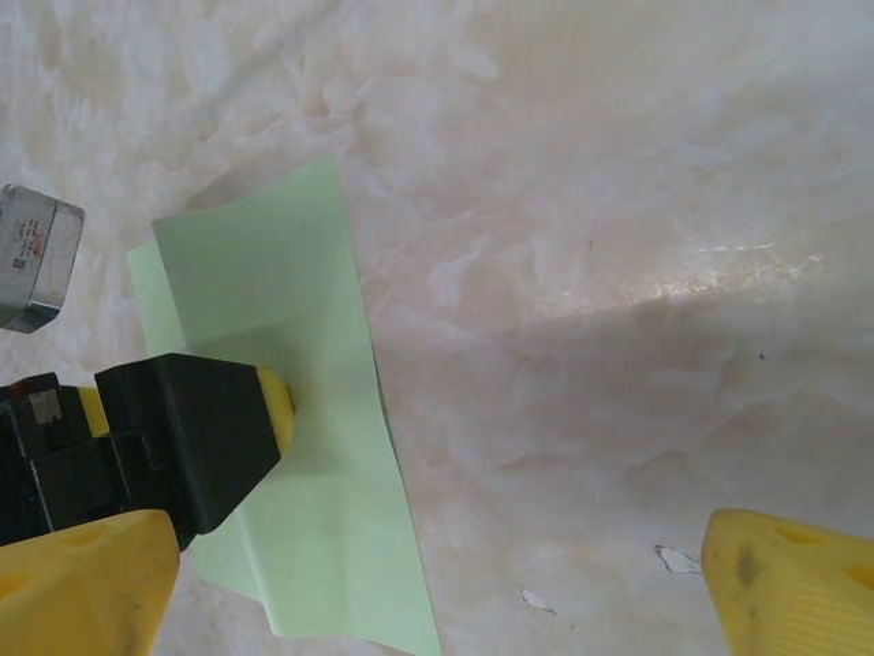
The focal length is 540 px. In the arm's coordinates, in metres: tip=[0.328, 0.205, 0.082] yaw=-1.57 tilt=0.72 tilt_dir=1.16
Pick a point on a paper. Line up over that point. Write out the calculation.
Paper: at (317, 545)
Where the gripper would land: (602, 423)
Error right in the picture: about -0.127 m
Error up in the picture: about -0.086 m
Picture right, in the arm's axes = (cos(yaw), sin(yaw)) = (cos(-1.57), sin(-1.57)) = (0.001, -1.000)
Picture up, in the arm's axes = (-sin(yaw), cos(yaw)) = (1.000, 0.001)
Move = error right * picture right + error up * picture up = -0.127 * (0.001, -1.000) + (-0.086) * (1.000, 0.001) = (-0.086, 0.127) m
Target = tip + move = (0.328, 0.205) + (-0.086, 0.127) = (0.242, 0.332) m
Distance to move = sqrt((-0.086)^2 + 0.127^2) = 0.153 m
Lined up to begin with (within 0.02 m)? 0.153 >= 0.02, so no
